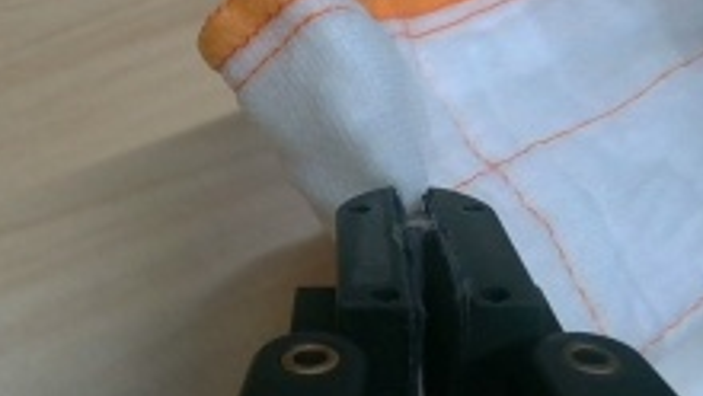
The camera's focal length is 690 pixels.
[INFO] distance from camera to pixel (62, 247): 163 mm
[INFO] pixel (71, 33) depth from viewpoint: 198 mm
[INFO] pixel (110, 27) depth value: 202 mm
